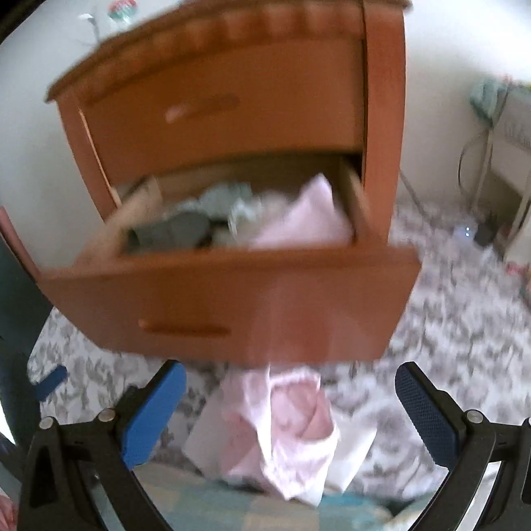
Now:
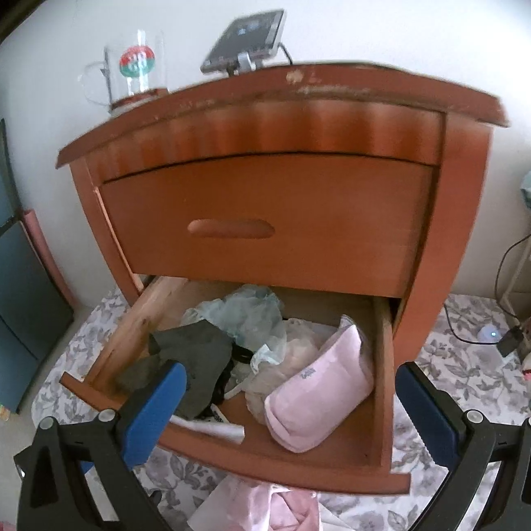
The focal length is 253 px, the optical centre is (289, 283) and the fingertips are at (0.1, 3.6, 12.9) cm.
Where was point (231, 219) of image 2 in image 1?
[204, 100]
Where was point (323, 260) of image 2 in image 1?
[285, 120]
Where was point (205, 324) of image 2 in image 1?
[182, 213]
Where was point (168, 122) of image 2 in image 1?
[151, 37]
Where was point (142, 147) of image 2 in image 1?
[128, 61]
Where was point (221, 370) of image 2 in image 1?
[200, 236]
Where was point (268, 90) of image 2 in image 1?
[233, 0]
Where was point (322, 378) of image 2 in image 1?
[300, 223]
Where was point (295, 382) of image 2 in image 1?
[273, 229]
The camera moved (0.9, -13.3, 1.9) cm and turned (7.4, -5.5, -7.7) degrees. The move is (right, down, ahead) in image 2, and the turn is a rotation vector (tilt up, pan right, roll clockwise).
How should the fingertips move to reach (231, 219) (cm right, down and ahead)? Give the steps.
Same point in image 1: (204, 100)
Lens distortion: too large to triangulate
Estimated depth ≈ 25.0 cm
Right of the camera ≈ -5.9 cm
Down from the camera ≈ -6.5 cm
From the fingertips = (right, down, depth) - fingertips = (-5.9, -6.5, 25.0) - (0.1, 3.6, 12.9) = (-6.0, -10.1, 12.1) cm
If I closed now, would that point be between the fingertips? no
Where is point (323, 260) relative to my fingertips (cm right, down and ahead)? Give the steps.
Same point in image 1: (285, 120)
Lens distortion: too large to triangulate
Estimated depth ≈ 26.0 cm
Right of the camera = (x - centre x) × depth / focal length = (323 - 289) × 26.0 / 253 = 3.5 cm
Down from the camera = (y - centre y) × depth / focal length = (260 - 283) × 26.0 / 253 = -2.4 cm
From the fingertips = (right, down, depth) - fingertips = (3.5, -2.4, 26.0) - (0.1, 3.6, 12.9) = (3.4, -6.0, 13.1) cm
If I closed now, would that point be between the fingertips? no
